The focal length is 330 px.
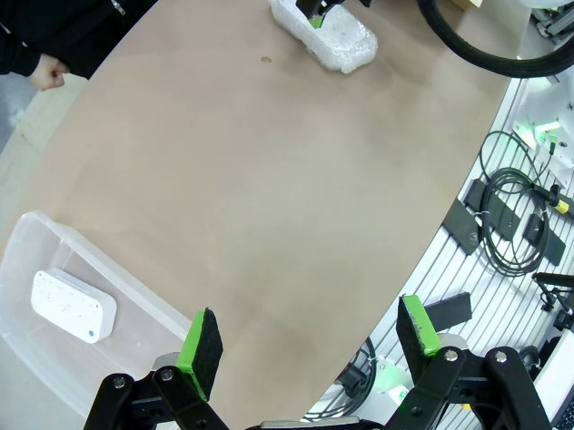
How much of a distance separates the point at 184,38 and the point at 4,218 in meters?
1.540

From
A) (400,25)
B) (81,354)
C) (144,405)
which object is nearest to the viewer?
(144,405)

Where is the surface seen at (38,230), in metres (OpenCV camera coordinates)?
(-0.347, 0.021, 0.367)

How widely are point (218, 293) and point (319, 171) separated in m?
0.222

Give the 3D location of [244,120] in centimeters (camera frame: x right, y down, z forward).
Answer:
(-6.1, -13.6, 45.8)

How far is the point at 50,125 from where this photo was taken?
1.278 meters

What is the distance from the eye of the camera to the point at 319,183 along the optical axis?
0.457 meters

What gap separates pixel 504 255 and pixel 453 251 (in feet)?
0.465

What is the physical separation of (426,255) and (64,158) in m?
0.681

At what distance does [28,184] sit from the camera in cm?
43.8

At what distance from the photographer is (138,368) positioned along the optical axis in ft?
1.413

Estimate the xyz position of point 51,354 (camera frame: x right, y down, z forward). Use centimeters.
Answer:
(-36.3, 21.3, 38.0)

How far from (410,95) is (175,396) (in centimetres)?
50.9

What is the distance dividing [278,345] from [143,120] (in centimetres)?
38.7

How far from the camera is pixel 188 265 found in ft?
1.457

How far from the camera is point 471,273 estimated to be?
611 mm

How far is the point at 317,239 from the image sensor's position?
17.86 inches

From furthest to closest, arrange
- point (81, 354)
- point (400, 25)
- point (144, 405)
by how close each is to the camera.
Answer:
point (400, 25) > point (81, 354) > point (144, 405)

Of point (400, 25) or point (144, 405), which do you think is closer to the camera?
point (144, 405)

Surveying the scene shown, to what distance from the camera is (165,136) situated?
0.452 meters

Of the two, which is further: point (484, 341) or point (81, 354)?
point (484, 341)

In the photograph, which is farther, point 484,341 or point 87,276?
point 484,341

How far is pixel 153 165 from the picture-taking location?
0.449 meters
